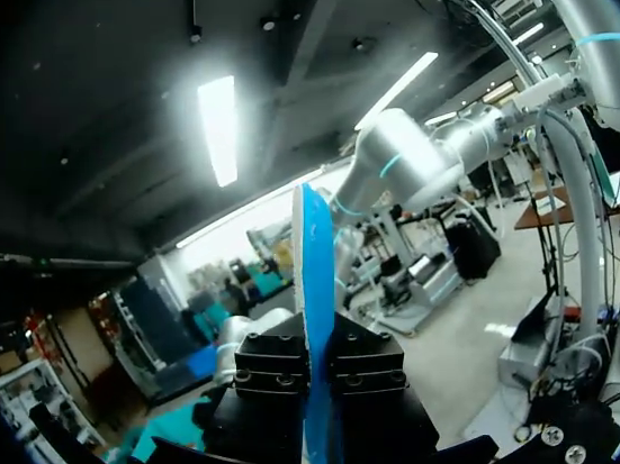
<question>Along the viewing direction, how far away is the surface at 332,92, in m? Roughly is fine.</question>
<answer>3.3m.</answer>
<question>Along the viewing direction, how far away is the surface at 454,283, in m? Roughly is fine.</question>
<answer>1.8m.</answer>
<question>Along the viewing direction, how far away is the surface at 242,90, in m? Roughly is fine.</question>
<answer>2.4m.</answer>
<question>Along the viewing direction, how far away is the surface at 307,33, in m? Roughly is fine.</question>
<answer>1.6m.</answer>
